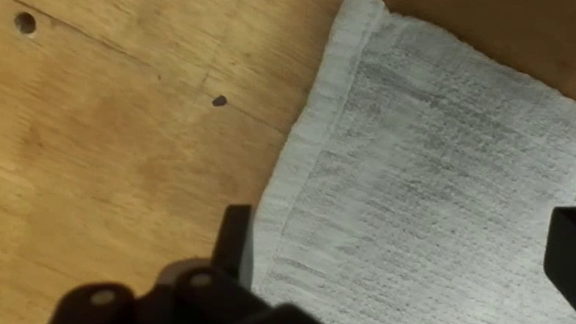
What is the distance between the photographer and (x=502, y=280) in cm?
27.7

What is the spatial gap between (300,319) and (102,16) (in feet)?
0.64

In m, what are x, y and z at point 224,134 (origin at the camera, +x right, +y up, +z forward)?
(-0.030, 0.013, 0.262)

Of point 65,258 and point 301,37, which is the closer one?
point 301,37

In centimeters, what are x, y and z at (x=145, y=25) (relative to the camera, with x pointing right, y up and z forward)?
(-6.3, 6.1, 24.6)

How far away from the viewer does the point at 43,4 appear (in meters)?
0.25

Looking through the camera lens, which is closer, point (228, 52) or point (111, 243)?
point (228, 52)

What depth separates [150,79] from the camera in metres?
0.26

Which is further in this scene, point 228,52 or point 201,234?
point 201,234

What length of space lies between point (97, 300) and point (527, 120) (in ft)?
0.68

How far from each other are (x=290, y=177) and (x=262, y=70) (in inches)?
2.10

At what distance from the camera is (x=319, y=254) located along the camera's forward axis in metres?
0.28

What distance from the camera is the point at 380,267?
280 mm

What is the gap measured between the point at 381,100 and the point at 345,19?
40 mm

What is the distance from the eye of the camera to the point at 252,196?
27.2 centimetres

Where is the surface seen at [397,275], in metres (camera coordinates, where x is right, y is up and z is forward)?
(0.056, -0.058, 0.281)

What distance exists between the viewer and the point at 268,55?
0.810 ft

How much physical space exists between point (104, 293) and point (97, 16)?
0.17m

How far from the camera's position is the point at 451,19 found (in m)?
0.24

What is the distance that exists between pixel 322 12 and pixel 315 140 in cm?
5.9

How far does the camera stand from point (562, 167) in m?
0.26
